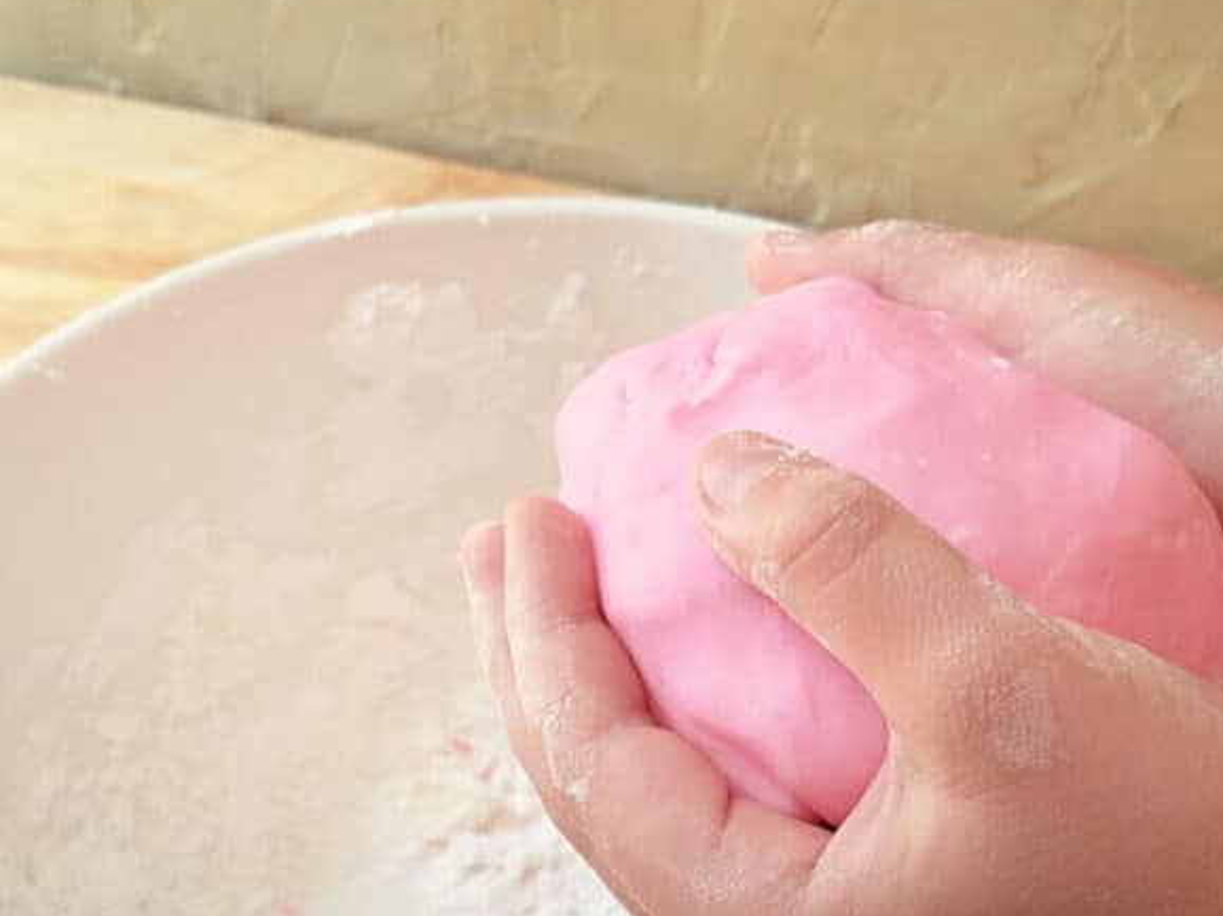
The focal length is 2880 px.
check: width of the dough held in fist < 0.052m?
A. No
B. Yes
A
